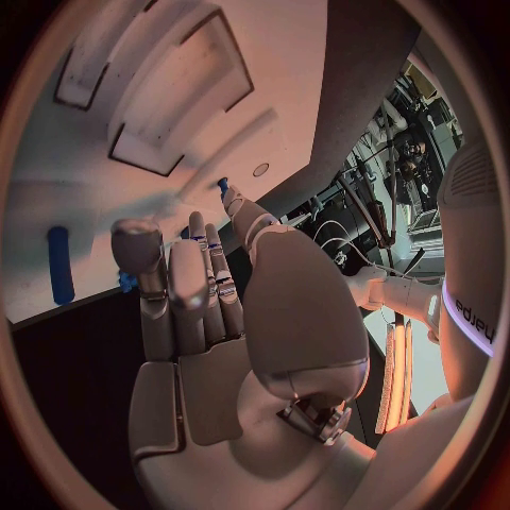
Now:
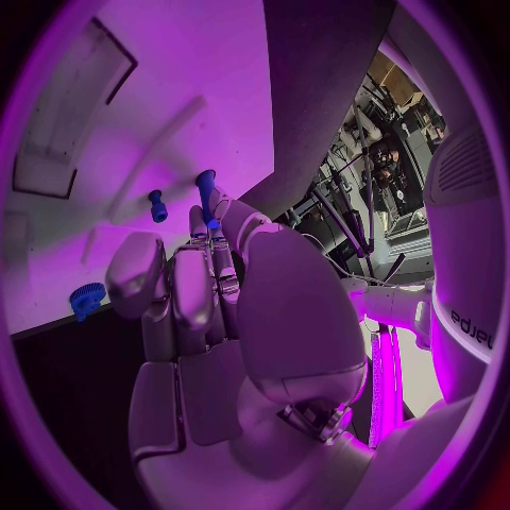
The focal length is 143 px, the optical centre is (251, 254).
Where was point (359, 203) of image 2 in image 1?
[383, 193]
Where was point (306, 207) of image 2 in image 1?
[329, 194]
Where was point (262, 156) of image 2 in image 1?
[303, 152]
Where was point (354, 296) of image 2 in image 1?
[374, 285]
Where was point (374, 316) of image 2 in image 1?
[391, 306]
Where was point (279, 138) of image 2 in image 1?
[318, 137]
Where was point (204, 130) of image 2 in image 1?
[269, 132]
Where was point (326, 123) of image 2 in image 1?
[356, 123]
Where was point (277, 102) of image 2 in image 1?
[321, 111]
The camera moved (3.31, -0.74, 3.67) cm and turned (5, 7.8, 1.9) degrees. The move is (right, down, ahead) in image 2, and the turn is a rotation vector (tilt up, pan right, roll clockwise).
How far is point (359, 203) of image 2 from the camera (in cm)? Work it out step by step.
Match in image 1: (383, 193)
Lens distortion: too large to triangulate
Estimated depth ≈ 229.5 cm
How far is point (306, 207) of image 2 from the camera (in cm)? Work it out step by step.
Match in image 1: (329, 194)
Lens distortion: too large to triangulate
Estimated depth ≈ 121.1 cm
